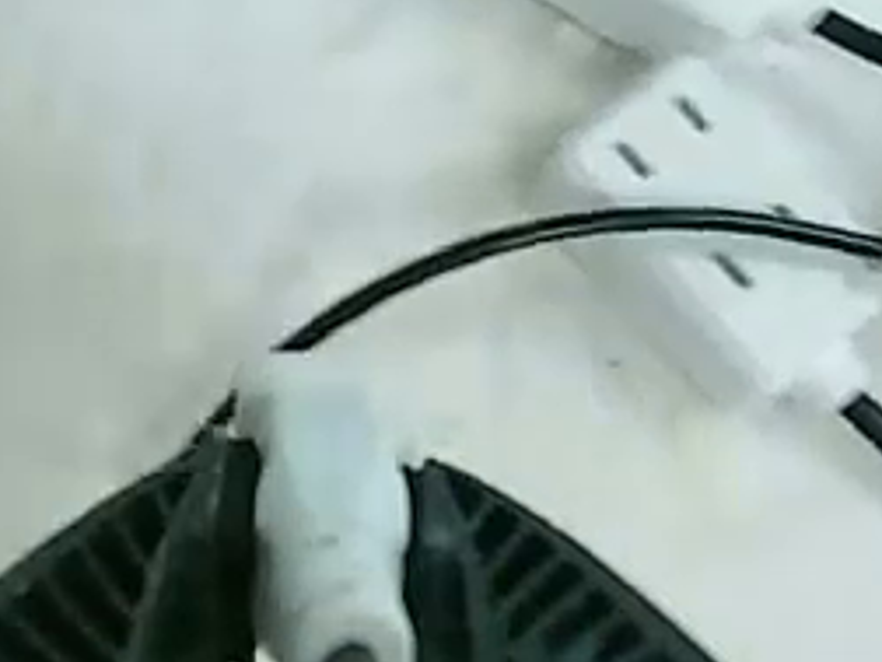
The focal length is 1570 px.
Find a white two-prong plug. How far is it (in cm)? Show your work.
Location: (316, 488)
Edges: (259, 549), (412, 534)
Apparent size = √((412 − 259)² + (549 − 534)²) = 154 px
True size ≈ 1.3 cm
Depth = focal length × true size ÷ apparent size = 1570 × 1.3 ÷ 154 = 13.3 cm
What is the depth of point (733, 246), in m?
0.238
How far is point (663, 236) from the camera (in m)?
0.237
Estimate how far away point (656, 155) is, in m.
0.250
